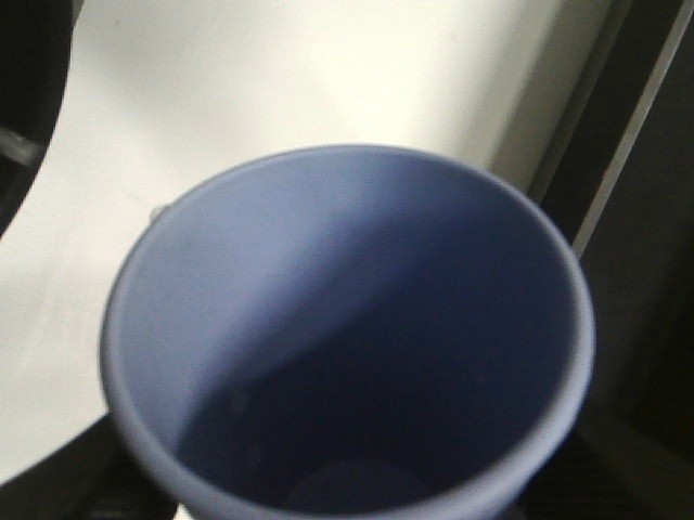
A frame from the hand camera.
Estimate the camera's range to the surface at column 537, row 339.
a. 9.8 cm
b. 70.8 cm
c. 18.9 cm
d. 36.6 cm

a.

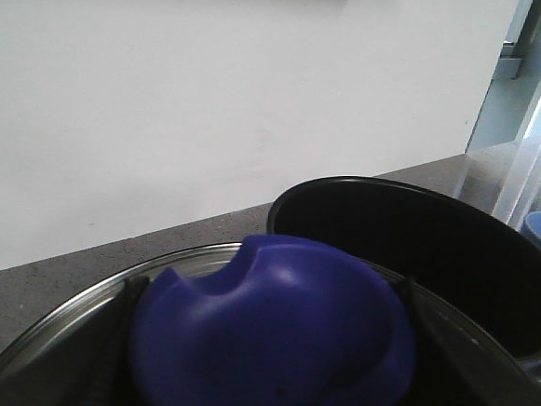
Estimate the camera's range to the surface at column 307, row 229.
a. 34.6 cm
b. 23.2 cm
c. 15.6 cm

a.

